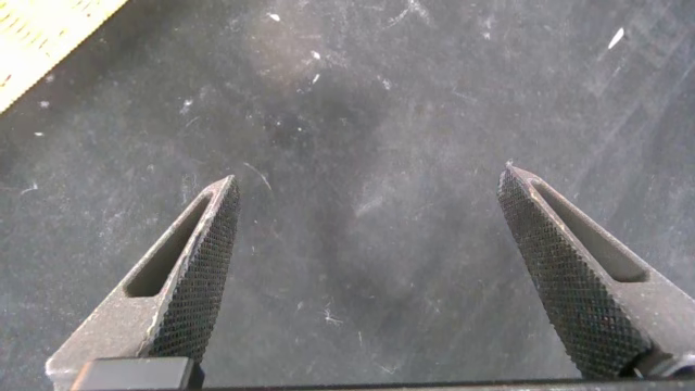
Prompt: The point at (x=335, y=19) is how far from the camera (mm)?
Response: Somewhere near 235 mm.

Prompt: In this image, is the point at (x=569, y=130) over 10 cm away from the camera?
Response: Yes.

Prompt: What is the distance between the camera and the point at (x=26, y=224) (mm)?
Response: That's 193 mm.

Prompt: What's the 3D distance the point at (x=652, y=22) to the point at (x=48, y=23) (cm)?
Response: Just about 42.0 cm.

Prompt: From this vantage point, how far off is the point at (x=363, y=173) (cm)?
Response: Roughly 22.7 cm.

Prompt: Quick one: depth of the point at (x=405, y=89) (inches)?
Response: Approximately 9.4 in.

